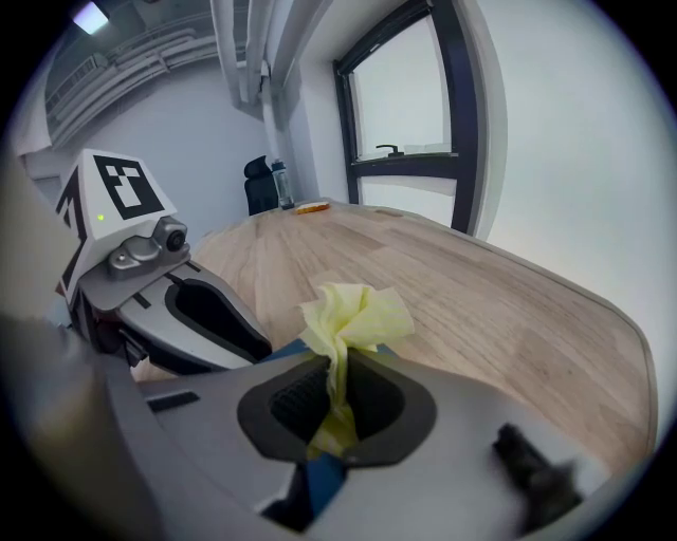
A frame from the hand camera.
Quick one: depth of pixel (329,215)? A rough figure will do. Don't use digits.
Twenty-one inches
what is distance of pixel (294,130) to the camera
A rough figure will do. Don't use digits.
Forty-six inches
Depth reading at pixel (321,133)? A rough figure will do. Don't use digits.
Thirty-seven inches
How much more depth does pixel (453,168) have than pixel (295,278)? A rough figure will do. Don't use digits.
Ten inches
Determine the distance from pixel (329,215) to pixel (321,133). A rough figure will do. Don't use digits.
Thirty-five inches
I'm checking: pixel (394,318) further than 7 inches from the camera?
No
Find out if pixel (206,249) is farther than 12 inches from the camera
Yes
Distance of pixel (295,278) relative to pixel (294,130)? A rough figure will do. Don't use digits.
Sixty-six inches
